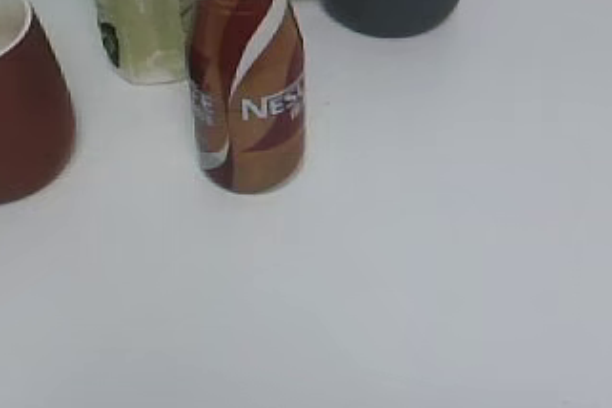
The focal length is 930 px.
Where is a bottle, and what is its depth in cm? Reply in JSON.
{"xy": [248, 58], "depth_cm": 41.4}
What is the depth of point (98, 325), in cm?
42.5
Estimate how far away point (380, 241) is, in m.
0.456
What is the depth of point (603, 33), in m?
0.557
